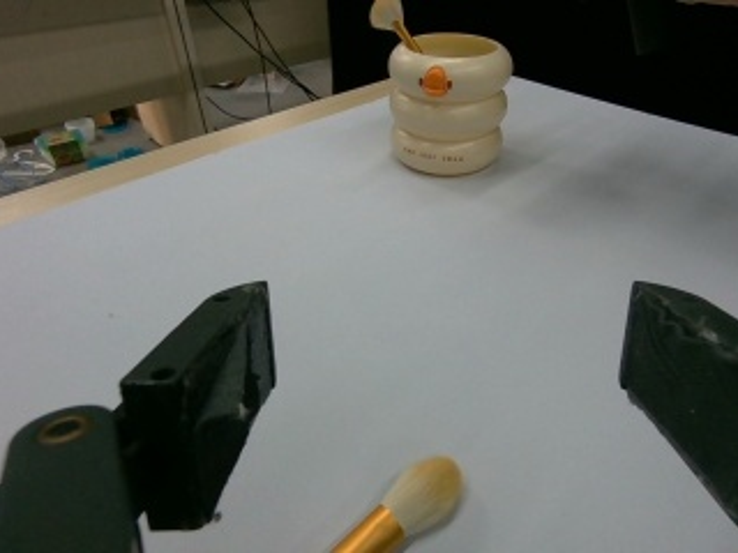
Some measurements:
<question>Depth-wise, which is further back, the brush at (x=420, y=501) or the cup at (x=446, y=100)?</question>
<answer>the cup</answer>
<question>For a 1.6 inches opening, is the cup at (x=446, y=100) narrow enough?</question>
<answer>no</answer>
